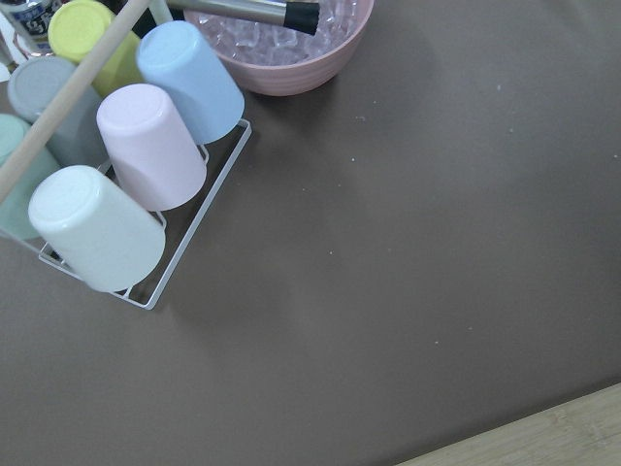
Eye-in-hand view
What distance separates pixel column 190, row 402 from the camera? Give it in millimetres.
Looking through the camera, pixel column 190, row 402 is about 412 mm away.
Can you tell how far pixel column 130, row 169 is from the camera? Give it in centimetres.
Pixel column 130, row 169 sits 35.2 cm from the camera.
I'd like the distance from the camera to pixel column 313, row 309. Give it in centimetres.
The estimated depth of pixel column 313, row 309 from the camera is 43.8 cm.
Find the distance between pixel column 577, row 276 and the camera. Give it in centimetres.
From the lens, pixel column 577, row 276 is about 43.9 cm away.
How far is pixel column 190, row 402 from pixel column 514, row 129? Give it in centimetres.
As the crow flies, pixel column 190, row 402 to pixel column 514, row 129 is 43.9 cm.
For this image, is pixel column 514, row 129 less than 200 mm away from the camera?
no
